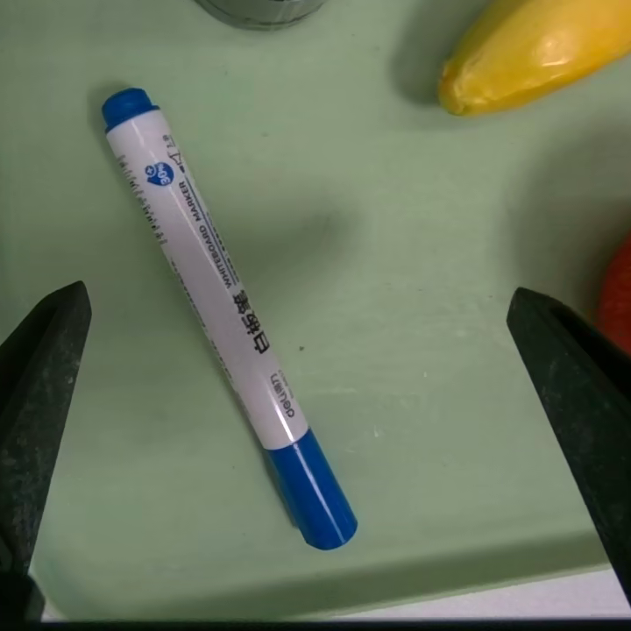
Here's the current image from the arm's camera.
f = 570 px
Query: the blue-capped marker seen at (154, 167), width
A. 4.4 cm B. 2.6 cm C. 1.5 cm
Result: C.
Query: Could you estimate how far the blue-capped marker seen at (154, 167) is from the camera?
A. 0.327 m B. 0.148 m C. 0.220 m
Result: B.
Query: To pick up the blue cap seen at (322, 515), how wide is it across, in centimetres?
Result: 1.7 cm.
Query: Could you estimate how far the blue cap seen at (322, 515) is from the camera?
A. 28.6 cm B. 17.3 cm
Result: B.
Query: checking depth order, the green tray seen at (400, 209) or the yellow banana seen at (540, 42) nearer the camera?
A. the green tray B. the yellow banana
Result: B.
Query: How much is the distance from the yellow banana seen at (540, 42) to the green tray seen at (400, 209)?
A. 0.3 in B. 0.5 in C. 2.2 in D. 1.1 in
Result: C.
